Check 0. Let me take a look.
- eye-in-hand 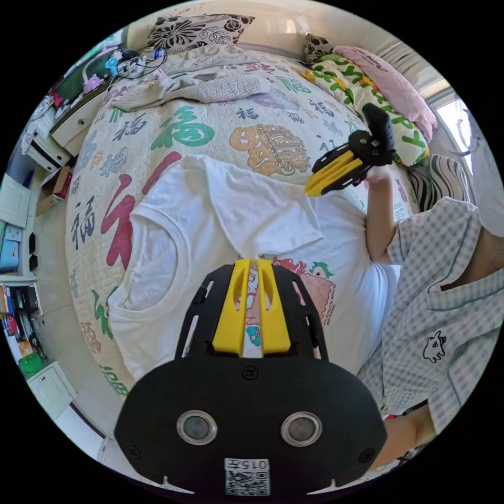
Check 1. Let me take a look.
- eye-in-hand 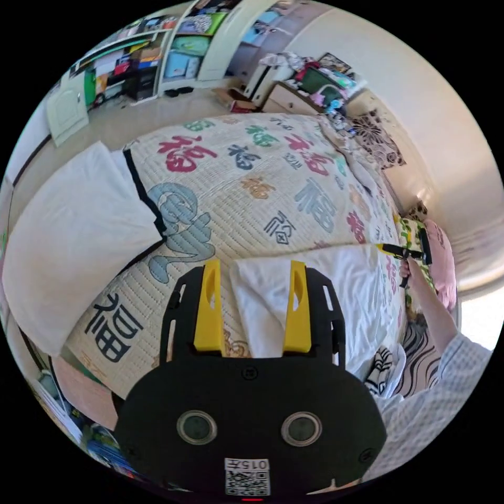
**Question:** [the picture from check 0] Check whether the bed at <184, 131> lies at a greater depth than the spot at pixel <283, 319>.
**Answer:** Yes

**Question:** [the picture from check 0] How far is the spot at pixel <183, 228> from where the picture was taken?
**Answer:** 8.6 in

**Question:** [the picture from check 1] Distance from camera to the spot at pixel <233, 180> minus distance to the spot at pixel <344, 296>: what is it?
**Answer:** -1.6 in

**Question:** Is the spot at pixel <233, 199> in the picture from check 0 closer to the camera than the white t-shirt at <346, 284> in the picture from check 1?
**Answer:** Yes

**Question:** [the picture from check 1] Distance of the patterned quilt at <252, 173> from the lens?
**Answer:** 11.1 in

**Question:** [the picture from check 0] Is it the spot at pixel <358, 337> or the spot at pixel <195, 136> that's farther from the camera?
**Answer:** The spot at pixel <358, 337>

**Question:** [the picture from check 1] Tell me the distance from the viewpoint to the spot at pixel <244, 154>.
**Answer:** 11.5 in

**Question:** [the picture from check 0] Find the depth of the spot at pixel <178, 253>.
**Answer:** 8.6 in

